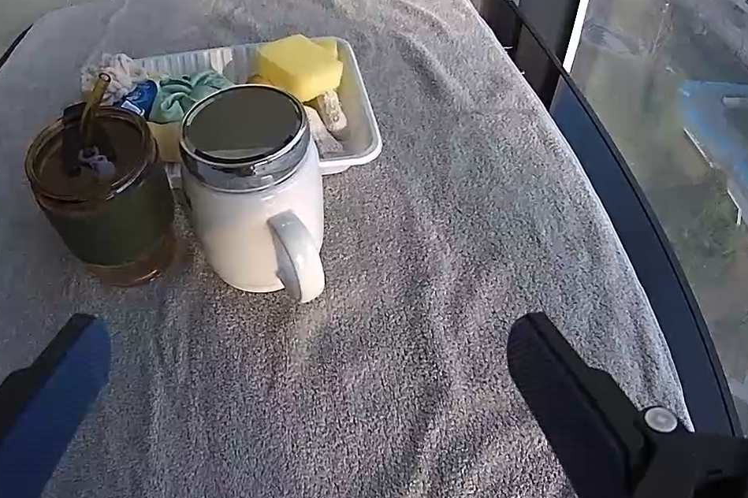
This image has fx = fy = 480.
1. Swinging the camera right or left would put the white mug farther from the centre of view. Which is it?
right
2. Someone sharing the camera's viewpoint is told to glance toward the white mug. With 12 o'clock straight ahead, should they glance nearer 3 o'clock or 9 o'clock?
9 o'clock
3. Would turning the camera to the right make the green cloth at (180, 92) drift toward the edge of the frame?
yes
4. Swinging the camera left or right would put the white tray at (236, 64) closer to the centre of view. Which is it?
left
